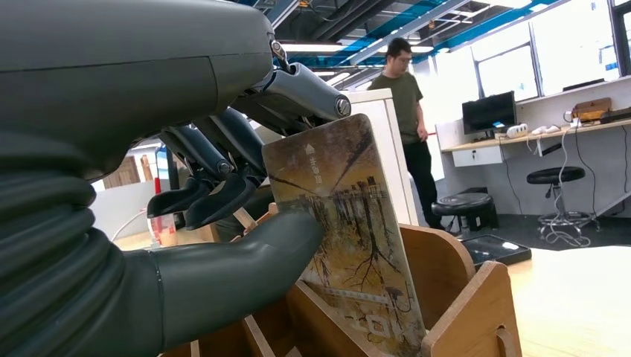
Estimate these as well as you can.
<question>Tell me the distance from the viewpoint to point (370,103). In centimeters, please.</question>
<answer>49.8 cm.</answer>
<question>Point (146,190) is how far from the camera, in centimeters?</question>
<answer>150.9 cm.</answer>
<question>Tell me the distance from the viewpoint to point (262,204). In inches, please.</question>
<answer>24.9 in.</answer>
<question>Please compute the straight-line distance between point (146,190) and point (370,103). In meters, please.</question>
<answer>1.358 m.</answer>
